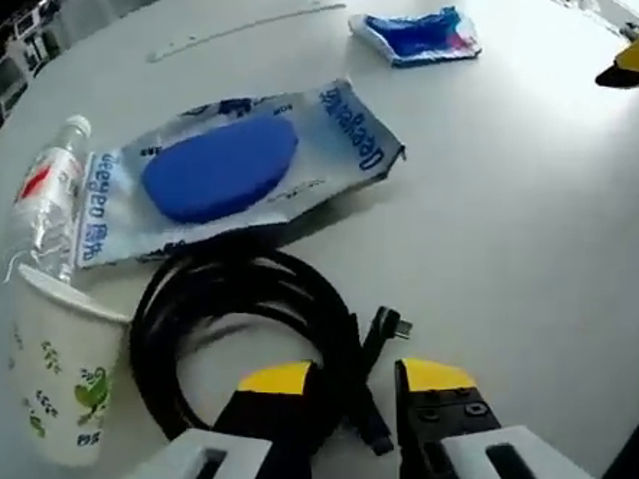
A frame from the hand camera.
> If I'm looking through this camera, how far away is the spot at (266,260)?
0.150 m from the camera.
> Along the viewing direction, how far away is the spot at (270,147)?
Its depth is about 0.186 m.
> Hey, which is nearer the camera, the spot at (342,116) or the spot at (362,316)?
The spot at (362,316) sits closer.
